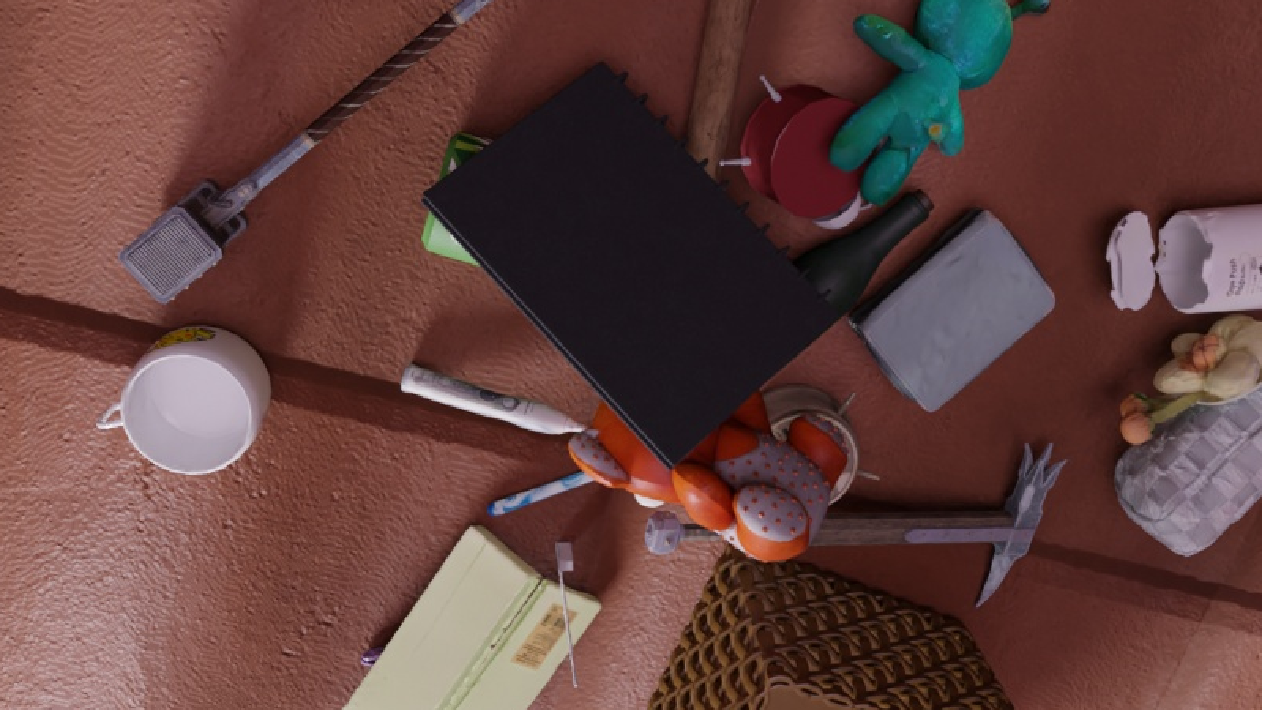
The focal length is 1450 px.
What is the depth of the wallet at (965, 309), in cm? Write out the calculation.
Edges: (884, 376), (1026, 251)
True size ≈ 13.6 cm
Apparent size = √((1026 − 884)² + (376 − 251)²) = 189 px
Depth = focal length × true size ÷ apparent size = 1450 × 13.6 ÷ 189 = 104.3 cm
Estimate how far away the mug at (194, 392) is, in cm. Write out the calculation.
Edges: (240, 337), (152, 464)
True size ≈ 10.8 cm
Apparent size = √((240 − 152)² + (464 − 337)²) = 155 px
Depth = focal length × true size ÷ apparent size = 1450 × 10.8 ÷ 155 = 101.0 cm
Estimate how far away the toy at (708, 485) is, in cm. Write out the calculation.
Edges: (597, 409), (825, 518)
True size ≈ 17.0 cm
Apparent size = √((825 − 597)² + (518 − 409)²) = 253 px
Depth = focal length × true size ÷ apparent size = 1450 × 17.0 ÷ 253 = 97.4 cm
